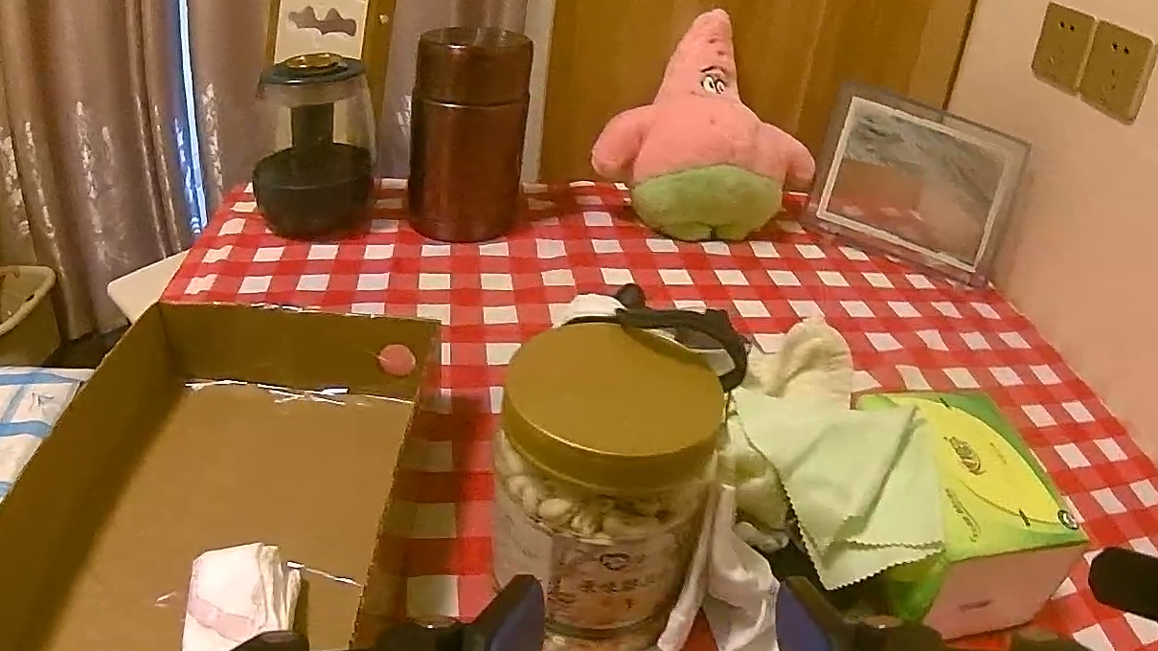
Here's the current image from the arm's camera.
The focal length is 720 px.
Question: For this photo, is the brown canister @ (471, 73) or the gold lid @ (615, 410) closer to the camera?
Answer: The closer one is the gold lid.

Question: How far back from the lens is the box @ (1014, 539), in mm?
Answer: Roughly 320 mm from the viewpoint.

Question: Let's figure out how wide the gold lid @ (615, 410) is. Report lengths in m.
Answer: Looks like 0.09 m.

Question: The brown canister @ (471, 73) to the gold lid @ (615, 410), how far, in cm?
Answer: The distance is about 43 cm.

